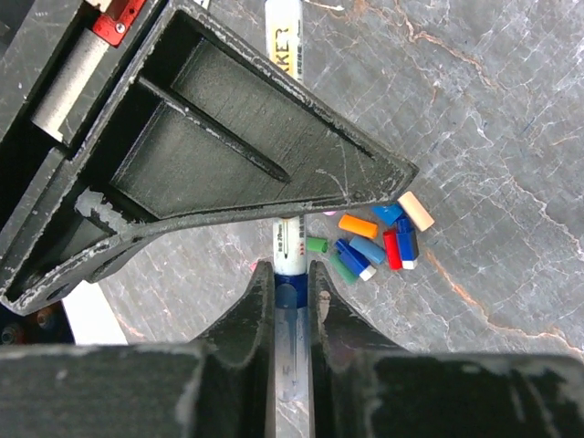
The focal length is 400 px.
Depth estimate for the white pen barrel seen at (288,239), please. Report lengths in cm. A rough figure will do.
13

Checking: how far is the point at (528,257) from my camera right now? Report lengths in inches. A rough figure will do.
10

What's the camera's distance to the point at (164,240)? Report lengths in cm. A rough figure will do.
49

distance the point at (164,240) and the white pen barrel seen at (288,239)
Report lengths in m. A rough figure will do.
0.40

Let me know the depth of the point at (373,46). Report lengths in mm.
277

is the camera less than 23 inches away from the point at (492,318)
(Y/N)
Y

